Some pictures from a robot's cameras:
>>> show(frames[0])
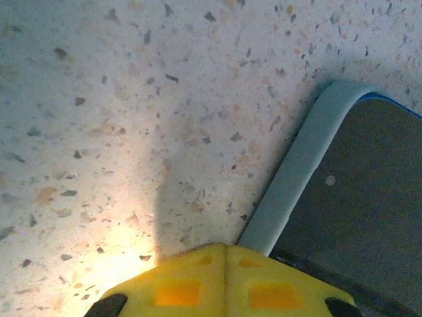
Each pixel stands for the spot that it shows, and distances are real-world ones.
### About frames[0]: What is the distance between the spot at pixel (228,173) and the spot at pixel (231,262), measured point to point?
Roughly 0.9 inches.

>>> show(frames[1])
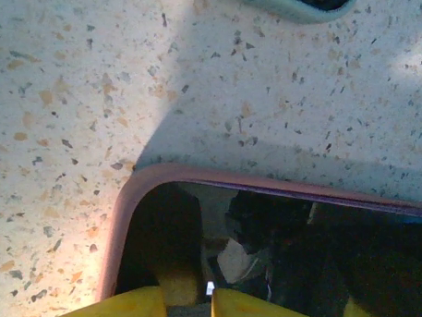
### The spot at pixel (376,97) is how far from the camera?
Roughly 5.2 inches.

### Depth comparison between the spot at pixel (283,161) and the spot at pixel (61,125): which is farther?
The spot at pixel (283,161).

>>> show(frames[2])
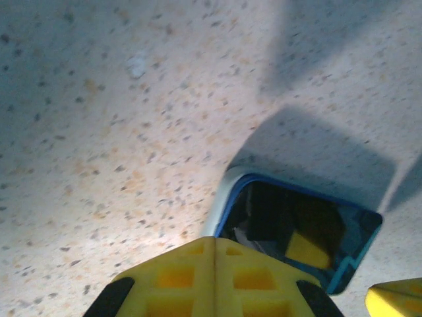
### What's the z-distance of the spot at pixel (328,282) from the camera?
Roughly 7.4 inches.

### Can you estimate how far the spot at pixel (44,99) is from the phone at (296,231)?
Roughly 5.8 inches.

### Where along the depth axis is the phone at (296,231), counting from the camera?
Roughly 6.3 inches.

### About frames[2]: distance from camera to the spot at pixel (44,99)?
Roughly 3.4 inches.

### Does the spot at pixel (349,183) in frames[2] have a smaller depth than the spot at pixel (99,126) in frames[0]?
No.

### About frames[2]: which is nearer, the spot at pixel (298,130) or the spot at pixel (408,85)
The spot at pixel (298,130).

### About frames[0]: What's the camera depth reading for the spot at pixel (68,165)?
Roughly 2.4 inches.

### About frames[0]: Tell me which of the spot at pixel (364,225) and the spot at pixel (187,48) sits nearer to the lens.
The spot at pixel (187,48).

